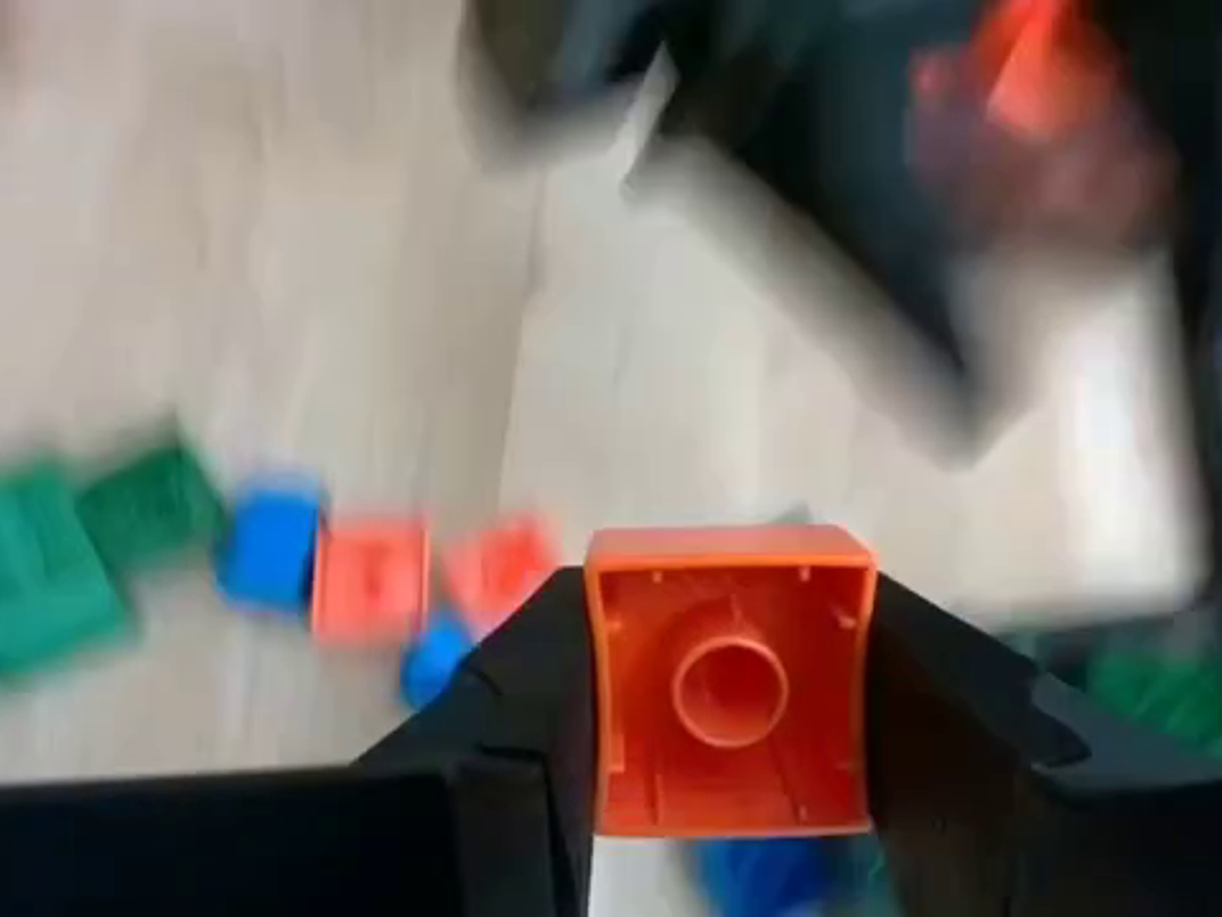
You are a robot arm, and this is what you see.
(1) To set a cup down as far from the small orange block @ column 370, row 599 as possible, which side of the image should it go on, left or right?
Solution: Right
(2) If this photo were printed on thin paper, held up to a light and viewed from the back, on which side would the blue block @ column 268, row 551 be: left or right?
Solution: Right
